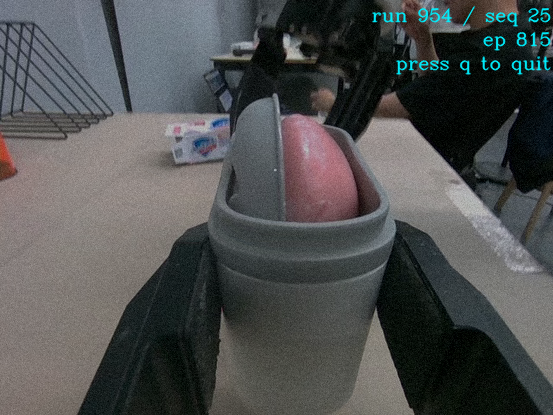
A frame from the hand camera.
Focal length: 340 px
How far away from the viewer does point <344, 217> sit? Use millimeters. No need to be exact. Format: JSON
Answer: {"answer_mm": 77}
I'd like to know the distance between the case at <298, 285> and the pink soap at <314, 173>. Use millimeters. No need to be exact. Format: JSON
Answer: {"answer_mm": 25}
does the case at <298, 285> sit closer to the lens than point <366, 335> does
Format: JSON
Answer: {"answer": true}
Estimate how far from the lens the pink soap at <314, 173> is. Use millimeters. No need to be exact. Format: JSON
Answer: {"answer_mm": 75}
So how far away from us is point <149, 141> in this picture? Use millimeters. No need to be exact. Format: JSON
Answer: {"answer_mm": 516}
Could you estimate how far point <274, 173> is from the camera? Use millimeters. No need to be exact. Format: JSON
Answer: {"answer_mm": 71}
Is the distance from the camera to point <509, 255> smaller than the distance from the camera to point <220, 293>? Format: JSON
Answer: {"answer": false}
